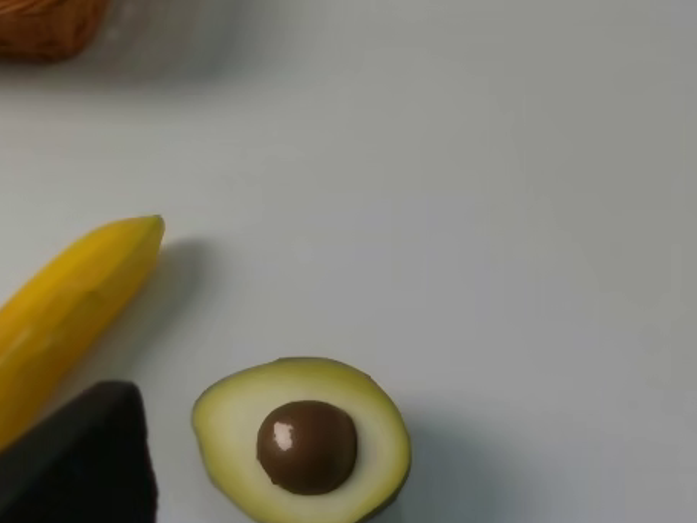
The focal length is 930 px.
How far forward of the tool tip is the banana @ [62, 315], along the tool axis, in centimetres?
About 23.6 centimetres.
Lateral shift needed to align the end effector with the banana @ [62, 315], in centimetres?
16.4 centimetres to the left, more or less.
